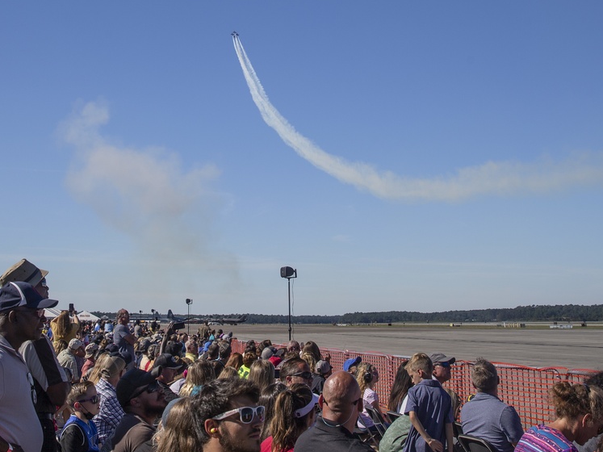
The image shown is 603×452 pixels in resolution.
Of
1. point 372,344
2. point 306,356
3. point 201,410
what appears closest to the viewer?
point 201,410

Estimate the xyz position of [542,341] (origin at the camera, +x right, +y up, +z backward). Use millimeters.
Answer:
(15263, -7365, -40556)

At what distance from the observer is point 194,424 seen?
9.22ft

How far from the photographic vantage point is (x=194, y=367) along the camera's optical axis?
5977 mm

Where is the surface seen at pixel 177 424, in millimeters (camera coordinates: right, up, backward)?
(-576, -921, -2864)

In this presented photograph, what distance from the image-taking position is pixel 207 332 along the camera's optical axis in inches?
733

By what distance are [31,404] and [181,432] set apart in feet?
2.63

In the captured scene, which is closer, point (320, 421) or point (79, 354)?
point (320, 421)

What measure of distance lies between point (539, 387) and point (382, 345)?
83.3ft

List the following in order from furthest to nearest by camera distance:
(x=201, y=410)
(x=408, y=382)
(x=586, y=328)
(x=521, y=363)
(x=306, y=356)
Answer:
(x=586, y=328)
(x=521, y=363)
(x=306, y=356)
(x=408, y=382)
(x=201, y=410)

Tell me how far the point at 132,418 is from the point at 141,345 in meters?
12.0

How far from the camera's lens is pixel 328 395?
392 centimetres

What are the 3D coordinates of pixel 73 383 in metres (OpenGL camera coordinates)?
(-2.08, -1.44, -5.59)

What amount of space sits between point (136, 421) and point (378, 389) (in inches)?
407

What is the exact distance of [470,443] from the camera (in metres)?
5.66

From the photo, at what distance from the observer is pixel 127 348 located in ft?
34.9

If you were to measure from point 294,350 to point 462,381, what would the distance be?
3.95 meters

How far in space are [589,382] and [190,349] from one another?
902 cm

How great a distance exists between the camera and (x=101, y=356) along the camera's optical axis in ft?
20.6

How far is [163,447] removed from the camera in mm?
2880

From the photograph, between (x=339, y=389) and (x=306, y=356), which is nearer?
(x=339, y=389)

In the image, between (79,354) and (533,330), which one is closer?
(79,354)

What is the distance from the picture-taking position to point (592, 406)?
14.2 ft
